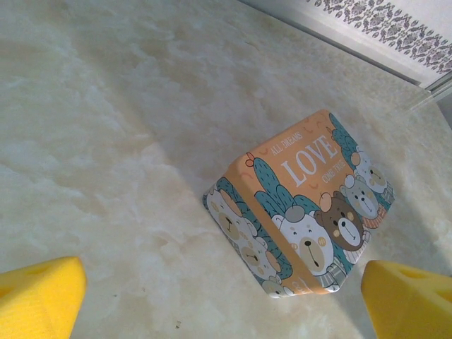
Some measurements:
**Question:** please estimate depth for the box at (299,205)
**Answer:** approx. 23.2 cm

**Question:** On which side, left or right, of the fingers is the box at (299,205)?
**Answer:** right

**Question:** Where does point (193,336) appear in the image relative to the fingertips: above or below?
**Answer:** below

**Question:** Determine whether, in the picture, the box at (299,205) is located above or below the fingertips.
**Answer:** above

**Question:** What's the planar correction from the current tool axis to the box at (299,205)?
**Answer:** 6.3 cm right, 5.5 cm down

